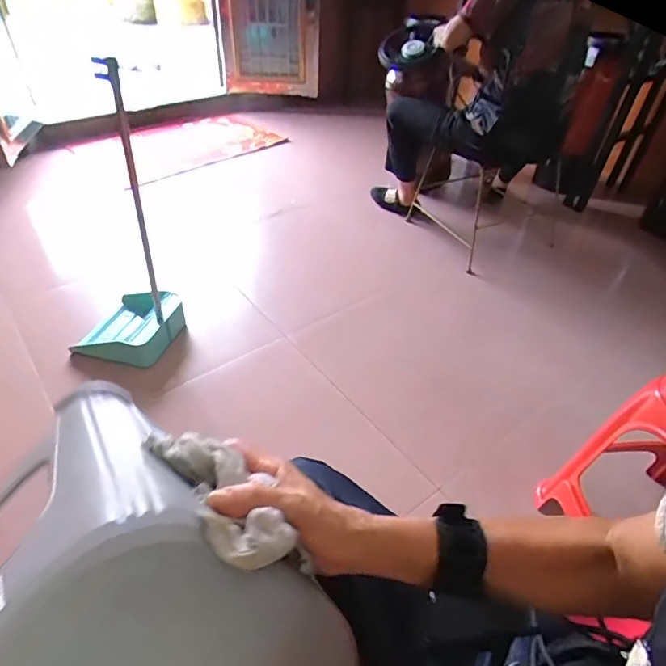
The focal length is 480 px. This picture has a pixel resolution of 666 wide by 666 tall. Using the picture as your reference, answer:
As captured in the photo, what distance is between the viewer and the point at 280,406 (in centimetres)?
113.9

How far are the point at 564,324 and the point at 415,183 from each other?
0.639 meters

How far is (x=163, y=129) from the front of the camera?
2.088 meters

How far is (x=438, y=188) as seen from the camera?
1614mm

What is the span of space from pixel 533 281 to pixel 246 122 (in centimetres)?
137.4

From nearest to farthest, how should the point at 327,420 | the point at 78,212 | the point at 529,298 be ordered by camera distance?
the point at 327,420 < the point at 529,298 < the point at 78,212

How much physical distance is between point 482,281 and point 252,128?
1.233 metres

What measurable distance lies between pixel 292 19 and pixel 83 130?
999 millimetres

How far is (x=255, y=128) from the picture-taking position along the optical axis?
2022 millimetres

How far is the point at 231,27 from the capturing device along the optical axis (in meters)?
2.085

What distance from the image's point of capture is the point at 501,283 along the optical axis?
140.3 centimetres

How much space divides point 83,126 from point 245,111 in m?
0.650

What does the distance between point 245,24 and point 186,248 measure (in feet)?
3.244

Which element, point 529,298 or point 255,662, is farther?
point 529,298

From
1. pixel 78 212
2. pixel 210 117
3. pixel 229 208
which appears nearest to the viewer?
pixel 78 212

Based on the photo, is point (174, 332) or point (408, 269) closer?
point (174, 332)

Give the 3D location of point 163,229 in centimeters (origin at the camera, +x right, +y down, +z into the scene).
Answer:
(-69.3, -42.2, 195.2)

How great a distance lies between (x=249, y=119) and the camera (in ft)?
6.631

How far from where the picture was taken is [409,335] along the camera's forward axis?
1505 mm

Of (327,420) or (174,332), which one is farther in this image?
(174,332)

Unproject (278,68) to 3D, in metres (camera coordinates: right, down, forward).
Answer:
(-0.241, -1.169, 2.105)

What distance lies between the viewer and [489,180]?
1.591m

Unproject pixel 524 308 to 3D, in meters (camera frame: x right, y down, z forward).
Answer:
(0.567, -0.073, 1.408)
